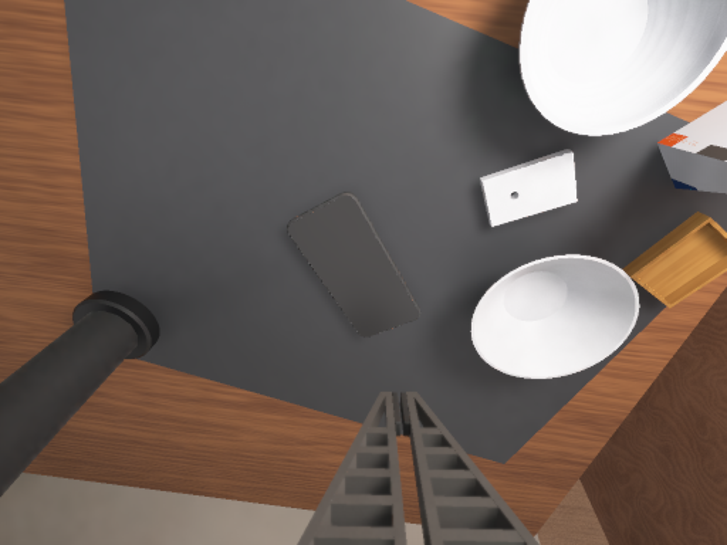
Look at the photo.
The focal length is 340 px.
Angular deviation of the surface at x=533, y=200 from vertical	90°
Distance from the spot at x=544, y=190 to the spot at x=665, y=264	14.7cm
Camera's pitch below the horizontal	59°
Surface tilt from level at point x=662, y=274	0°
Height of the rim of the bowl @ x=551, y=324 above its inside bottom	4.2cm
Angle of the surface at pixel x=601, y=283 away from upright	42°
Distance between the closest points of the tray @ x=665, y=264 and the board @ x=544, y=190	9.4cm
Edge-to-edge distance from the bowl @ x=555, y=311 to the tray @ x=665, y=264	2.8cm
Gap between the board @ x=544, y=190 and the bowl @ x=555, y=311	4.0cm
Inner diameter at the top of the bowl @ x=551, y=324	13.6cm
